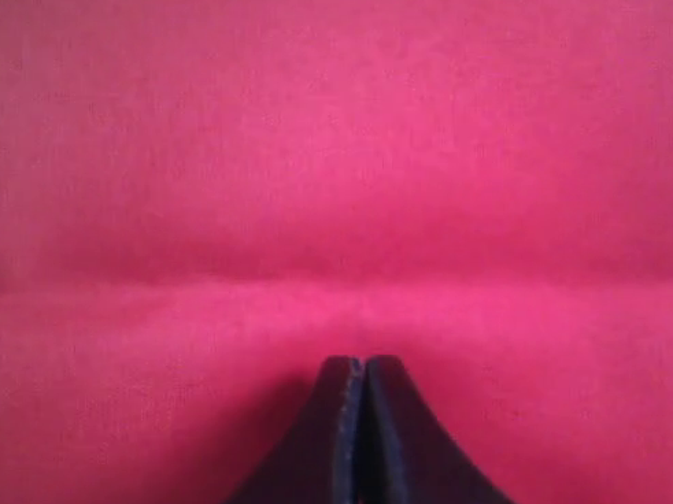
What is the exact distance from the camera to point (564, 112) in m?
0.13

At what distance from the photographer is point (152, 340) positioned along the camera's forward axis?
0.407ft

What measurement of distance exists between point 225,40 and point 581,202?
7.6 centimetres

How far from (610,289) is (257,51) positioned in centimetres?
8.3

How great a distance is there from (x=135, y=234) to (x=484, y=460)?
0.250 ft

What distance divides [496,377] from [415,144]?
4.7cm

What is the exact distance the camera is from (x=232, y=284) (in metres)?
0.13

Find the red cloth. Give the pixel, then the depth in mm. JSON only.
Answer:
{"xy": [362, 123], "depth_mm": 129}

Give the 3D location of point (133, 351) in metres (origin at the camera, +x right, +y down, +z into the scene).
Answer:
(-0.036, 0.018, 0.123)

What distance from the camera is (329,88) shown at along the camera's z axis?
12.9cm

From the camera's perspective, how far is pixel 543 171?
0.13m

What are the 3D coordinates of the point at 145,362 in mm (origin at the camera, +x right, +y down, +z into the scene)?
(-34, 20, 123)

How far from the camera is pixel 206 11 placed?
0.13 m

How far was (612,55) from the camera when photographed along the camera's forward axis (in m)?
0.13

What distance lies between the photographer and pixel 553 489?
0.12m
